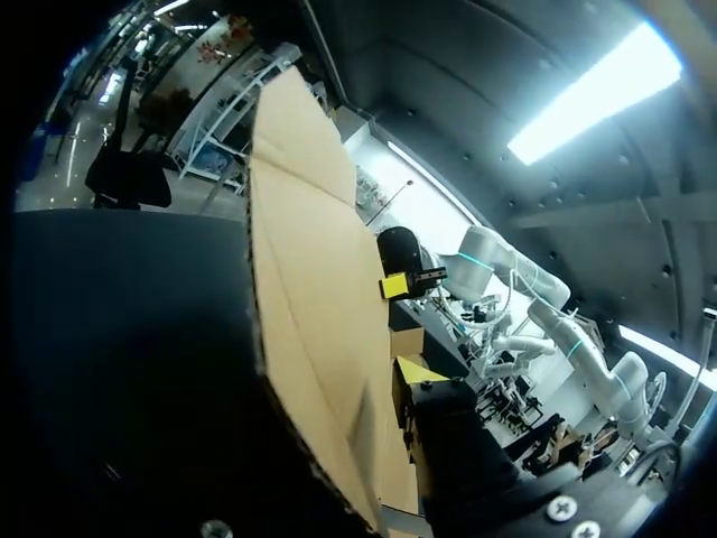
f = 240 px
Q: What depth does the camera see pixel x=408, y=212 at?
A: 4.699 m.
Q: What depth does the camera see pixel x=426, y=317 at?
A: 1.520 m.
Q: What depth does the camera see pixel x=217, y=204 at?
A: 2.230 m.
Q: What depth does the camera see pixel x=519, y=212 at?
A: 3.738 m.
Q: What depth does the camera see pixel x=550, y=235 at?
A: 3.541 m.
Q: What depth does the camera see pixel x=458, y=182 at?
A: 4.210 m.
